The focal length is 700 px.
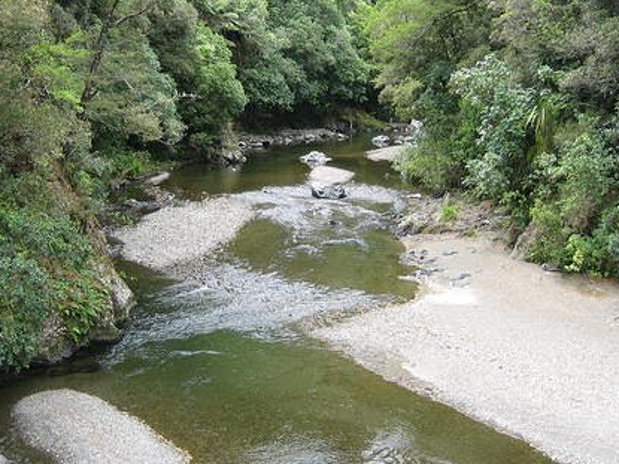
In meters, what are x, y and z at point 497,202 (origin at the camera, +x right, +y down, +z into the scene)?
(7.17, -1.16, 27.41)

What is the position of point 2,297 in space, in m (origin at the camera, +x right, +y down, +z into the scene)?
(-5.97, 1.28, 13.41)

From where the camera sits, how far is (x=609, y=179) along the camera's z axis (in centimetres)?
2054

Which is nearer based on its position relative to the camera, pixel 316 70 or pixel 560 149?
pixel 560 149

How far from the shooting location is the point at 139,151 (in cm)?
3967

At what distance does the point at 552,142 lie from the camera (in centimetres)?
2407

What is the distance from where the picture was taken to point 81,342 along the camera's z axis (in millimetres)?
16717

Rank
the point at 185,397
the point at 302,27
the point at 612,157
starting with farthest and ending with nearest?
the point at 302,27
the point at 612,157
the point at 185,397

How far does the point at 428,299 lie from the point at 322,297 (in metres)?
3.06

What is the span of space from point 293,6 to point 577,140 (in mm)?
40153

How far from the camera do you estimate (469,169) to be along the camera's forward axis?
2761 cm

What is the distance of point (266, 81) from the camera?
50.2m

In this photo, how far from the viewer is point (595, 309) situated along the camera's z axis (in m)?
19.0

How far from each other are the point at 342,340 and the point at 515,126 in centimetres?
1182

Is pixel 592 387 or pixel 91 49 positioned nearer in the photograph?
pixel 592 387

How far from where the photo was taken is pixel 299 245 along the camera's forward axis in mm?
26462

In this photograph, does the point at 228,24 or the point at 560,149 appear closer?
the point at 560,149

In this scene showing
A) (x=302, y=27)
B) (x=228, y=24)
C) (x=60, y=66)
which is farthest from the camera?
(x=302, y=27)

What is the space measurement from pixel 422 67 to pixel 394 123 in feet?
117

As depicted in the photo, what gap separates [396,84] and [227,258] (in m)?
16.6

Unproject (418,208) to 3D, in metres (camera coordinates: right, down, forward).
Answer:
(4.85, -1.08, 31.90)

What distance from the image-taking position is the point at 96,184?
2478 cm

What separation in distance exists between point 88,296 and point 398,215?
17486mm
